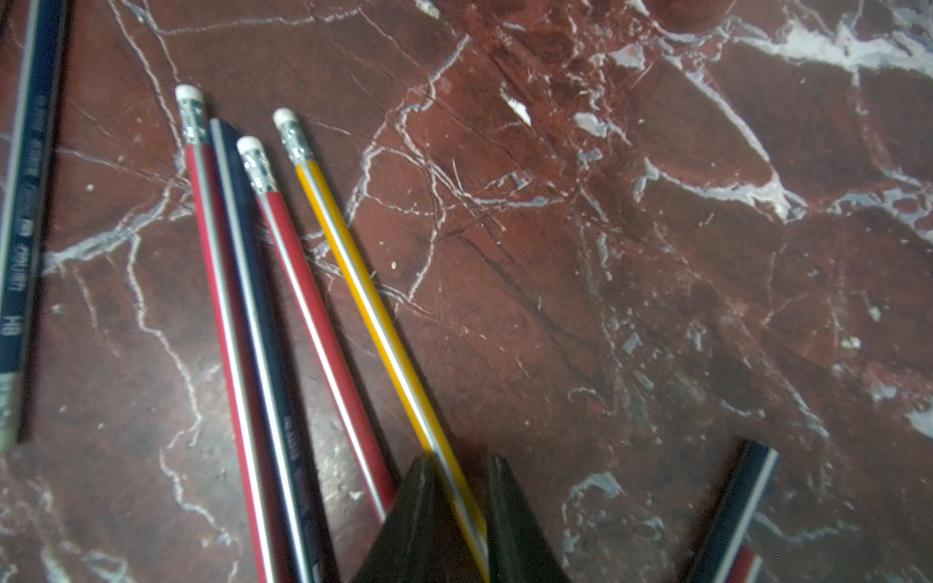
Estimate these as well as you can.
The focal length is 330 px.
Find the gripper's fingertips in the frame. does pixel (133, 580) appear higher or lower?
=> lower
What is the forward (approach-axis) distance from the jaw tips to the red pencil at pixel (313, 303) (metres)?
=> ~0.026 m
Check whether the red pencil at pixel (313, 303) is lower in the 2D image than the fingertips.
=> no
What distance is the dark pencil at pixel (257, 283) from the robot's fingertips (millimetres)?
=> ~81 mm
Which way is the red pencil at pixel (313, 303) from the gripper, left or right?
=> left
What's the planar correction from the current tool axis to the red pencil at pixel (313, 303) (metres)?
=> 0.046 m left, then 0.038 m up
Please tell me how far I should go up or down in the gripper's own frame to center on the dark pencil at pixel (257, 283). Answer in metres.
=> 0.044 m up
